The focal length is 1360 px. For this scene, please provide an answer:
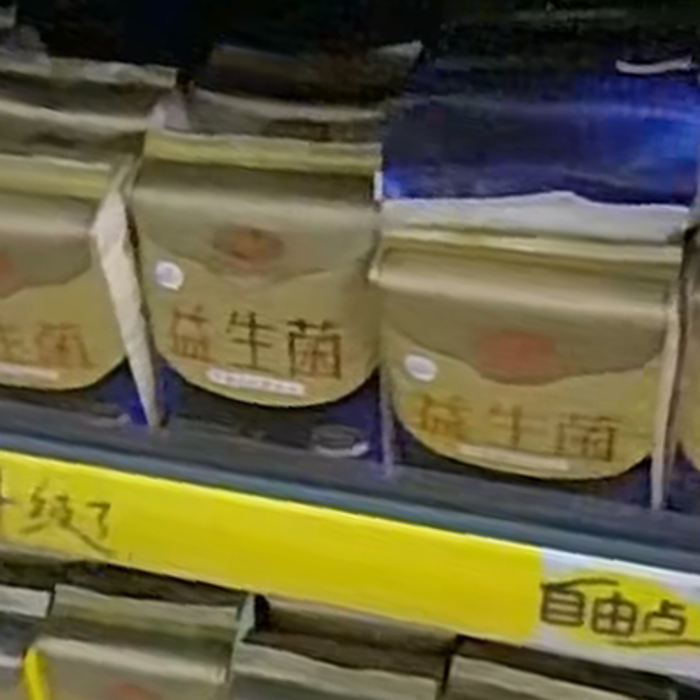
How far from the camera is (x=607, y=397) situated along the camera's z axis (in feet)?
1.402

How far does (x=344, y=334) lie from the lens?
454 mm

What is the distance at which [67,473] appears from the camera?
0.521m

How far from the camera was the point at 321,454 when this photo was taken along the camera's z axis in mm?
491

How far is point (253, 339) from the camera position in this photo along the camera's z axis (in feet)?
1.508

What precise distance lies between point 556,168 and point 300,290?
3.86 inches

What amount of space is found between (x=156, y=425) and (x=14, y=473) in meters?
0.061

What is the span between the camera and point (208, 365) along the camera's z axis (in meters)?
0.474

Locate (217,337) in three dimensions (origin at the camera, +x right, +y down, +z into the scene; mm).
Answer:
(-46, -4, 464)

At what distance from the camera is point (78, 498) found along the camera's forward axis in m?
0.519

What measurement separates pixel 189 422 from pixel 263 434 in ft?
0.100

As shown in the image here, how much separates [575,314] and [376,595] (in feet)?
0.504

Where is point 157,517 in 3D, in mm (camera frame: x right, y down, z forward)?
(-74, 64, 519)

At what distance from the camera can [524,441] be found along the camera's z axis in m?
0.444

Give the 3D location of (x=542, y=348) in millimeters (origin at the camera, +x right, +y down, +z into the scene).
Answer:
(58, -1, 425)

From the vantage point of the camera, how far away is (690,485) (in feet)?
1.524
